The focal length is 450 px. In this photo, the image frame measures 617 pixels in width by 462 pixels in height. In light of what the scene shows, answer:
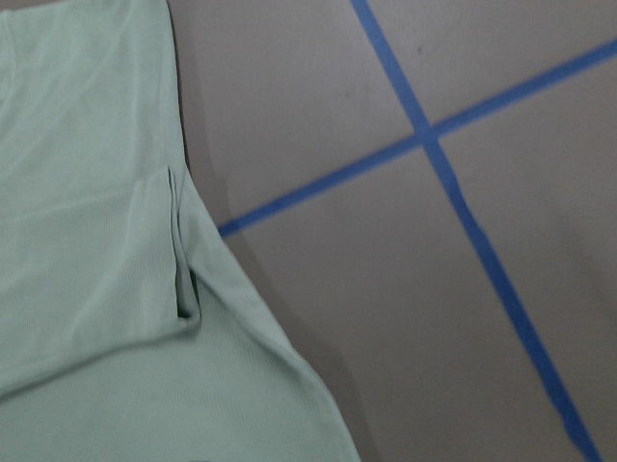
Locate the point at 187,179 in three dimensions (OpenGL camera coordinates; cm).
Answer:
(-8.8, 3.6, -32.0)

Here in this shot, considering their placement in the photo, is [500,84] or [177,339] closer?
[500,84]

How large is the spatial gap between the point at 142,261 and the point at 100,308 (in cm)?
4.9

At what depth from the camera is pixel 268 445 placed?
0.28 metres

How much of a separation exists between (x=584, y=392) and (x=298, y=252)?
179 millimetres

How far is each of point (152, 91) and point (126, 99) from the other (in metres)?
0.03

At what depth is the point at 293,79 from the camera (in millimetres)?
316

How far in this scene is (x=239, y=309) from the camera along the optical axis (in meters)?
0.29

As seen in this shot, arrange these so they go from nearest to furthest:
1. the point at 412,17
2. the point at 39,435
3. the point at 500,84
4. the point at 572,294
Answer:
the point at 572,294
the point at 500,84
the point at 412,17
the point at 39,435

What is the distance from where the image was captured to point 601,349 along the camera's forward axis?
0.24 meters

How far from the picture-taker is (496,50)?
11.00 inches

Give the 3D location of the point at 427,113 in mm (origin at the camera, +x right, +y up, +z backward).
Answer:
(75, 75, -285)

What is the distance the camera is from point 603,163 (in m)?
0.25

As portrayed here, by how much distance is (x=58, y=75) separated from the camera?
0.38 m

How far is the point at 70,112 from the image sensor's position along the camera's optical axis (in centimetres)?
36.7

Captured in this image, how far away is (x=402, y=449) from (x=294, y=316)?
0.10 meters

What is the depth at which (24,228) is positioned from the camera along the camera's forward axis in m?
0.36

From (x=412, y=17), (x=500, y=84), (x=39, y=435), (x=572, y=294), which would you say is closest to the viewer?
(x=572, y=294)

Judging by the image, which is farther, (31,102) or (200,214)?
(31,102)

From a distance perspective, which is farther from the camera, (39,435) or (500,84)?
(39,435)

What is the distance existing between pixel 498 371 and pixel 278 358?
0.13 meters

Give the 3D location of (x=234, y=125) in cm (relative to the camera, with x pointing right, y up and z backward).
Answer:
(-5.4, 7.6, -32.3)

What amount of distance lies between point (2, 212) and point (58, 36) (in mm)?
160
